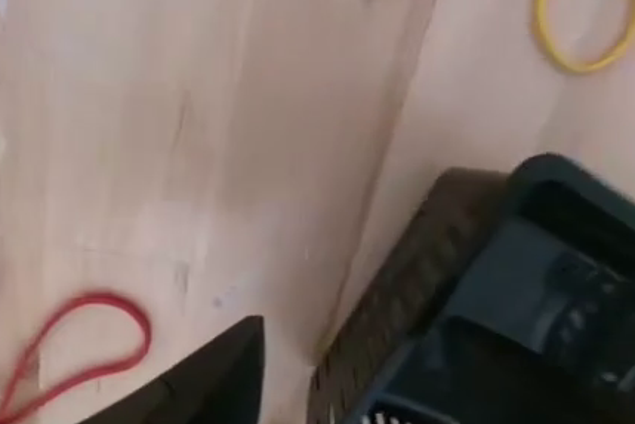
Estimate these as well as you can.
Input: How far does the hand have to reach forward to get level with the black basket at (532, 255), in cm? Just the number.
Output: 5.4
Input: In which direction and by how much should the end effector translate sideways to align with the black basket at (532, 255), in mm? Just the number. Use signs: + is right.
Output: 63
